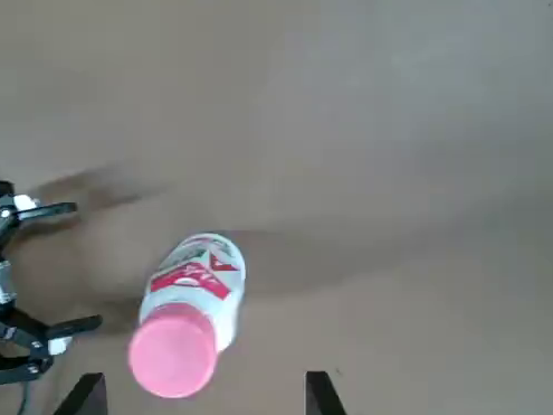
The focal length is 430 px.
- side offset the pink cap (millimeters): left 18
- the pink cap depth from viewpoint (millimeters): 190
